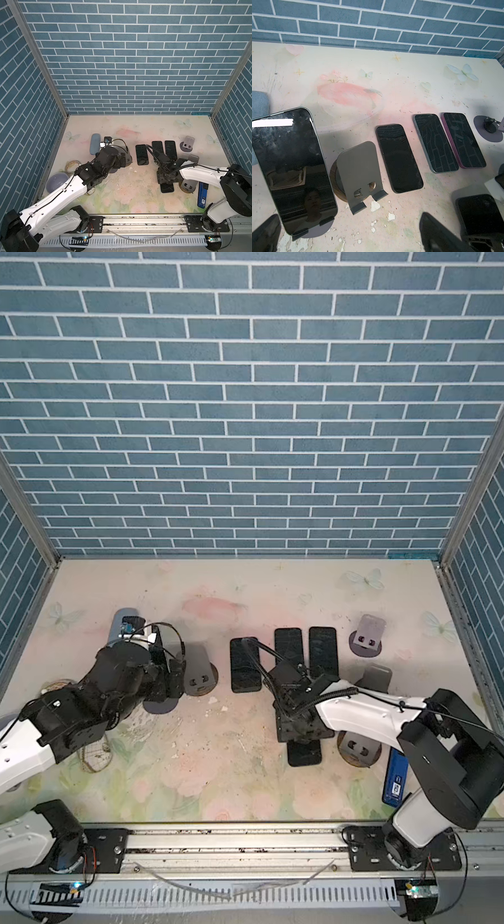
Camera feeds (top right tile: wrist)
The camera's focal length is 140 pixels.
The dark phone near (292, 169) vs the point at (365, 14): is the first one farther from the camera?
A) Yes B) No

B

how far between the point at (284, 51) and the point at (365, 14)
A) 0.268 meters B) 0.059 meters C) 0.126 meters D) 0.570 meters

A

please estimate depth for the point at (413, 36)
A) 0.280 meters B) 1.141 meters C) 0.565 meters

C

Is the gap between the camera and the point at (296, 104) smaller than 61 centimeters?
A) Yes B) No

A

